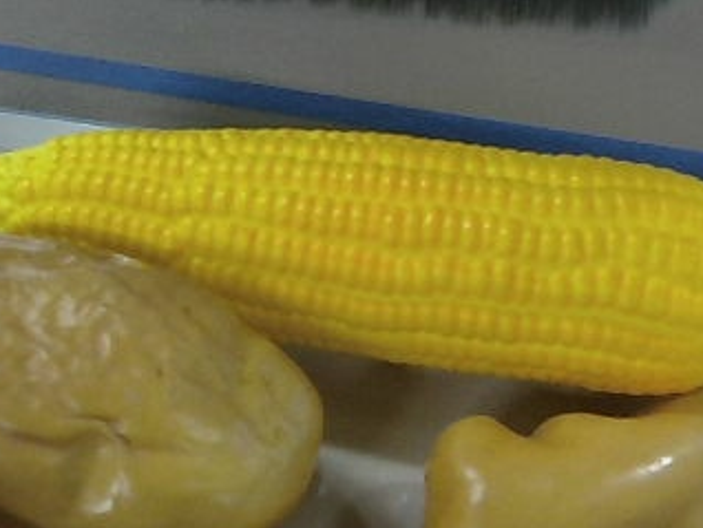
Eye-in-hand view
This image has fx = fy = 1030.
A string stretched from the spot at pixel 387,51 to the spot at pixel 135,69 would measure 73 mm.
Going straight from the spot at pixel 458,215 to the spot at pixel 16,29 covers 165 mm.
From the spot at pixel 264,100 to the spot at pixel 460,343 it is 114 mm.
